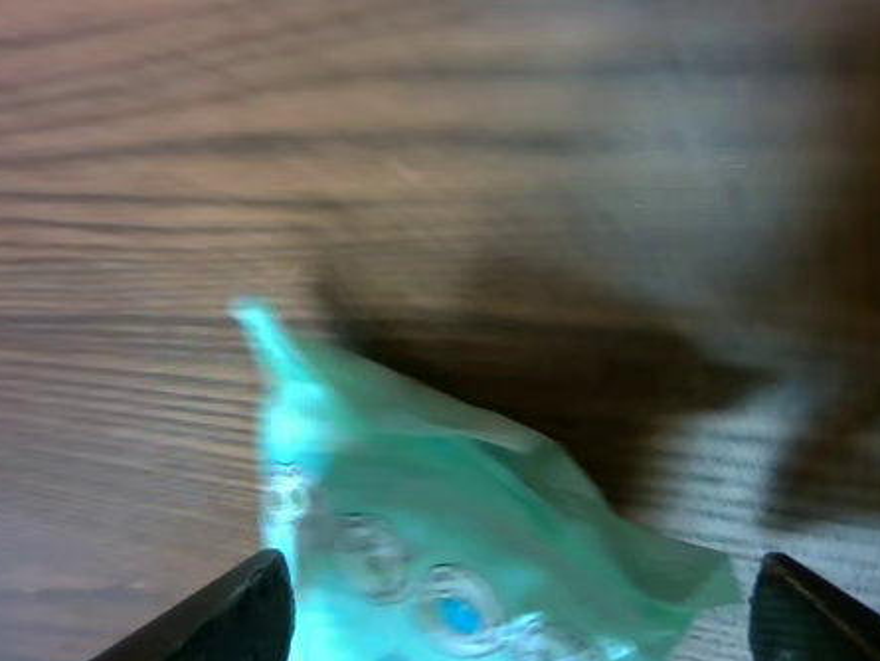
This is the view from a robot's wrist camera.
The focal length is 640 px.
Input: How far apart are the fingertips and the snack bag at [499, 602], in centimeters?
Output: 0.5 centimeters.
